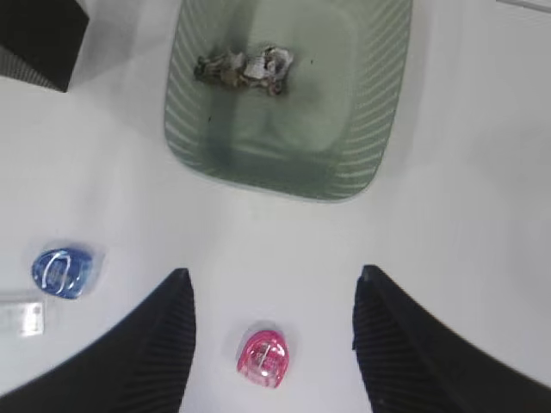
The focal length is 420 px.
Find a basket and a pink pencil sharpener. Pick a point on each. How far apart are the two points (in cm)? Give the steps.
Basket: pixel (370, 146), depth ≈ 30.7 cm
Pink pencil sharpener: pixel (264, 358), depth ≈ 33.6 cm
Gap across the image ≈ 18.2 cm
Depth gap = 33.6 - 30.7 = 2.9 cm
Straight-line distance = √(gap across the image² + depth gap²) = √(18.2² + 2.9²) = 18.4 cm
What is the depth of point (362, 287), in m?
0.109
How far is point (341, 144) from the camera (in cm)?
36.6
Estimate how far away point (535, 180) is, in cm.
38.1
